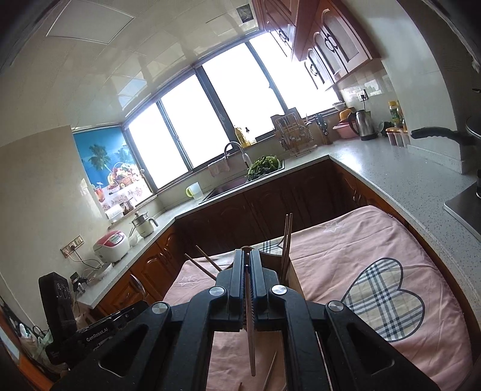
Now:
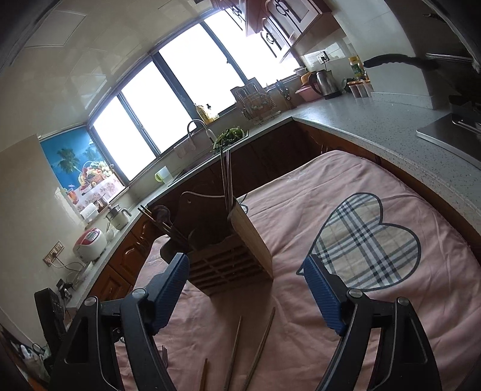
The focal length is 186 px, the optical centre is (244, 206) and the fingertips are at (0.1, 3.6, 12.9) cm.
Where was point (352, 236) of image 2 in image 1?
[375, 297]
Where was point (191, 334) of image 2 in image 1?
[227, 360]
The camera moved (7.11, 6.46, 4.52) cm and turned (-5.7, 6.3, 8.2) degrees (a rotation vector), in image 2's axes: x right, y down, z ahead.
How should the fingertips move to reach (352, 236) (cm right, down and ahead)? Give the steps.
Same point in image 1: (375, 297)
Lens distortion: too large to triangulate
Depth by eye ~ 25.8 cm
Right of the camera ~ 17.3 cm
Down from the camera ~ 4.9 cm
Offset = (right, down, depth) - fingertips = (17.3, 4.9, 25.8) - (0.1, 3.6, 12.9) = (17.2, 1.3, 12.9) cm
Between the fingers? no
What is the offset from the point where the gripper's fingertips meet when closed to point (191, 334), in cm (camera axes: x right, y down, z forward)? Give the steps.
Same point in image 1: (227, 360)
Lens distortion: too large to triangulate
Depth by eye ~ 26.8 cm
Right of the camera ~ -9.5 cm
Down from the camera ~ 23.1 cm
Offset = (right, down, depth) - fingertips = (-9.5, 23.1, 26.8) - (0.1, 3.6, 12.9) = (-9.6, 19.5, 13.9) cm
Between the fingers? no
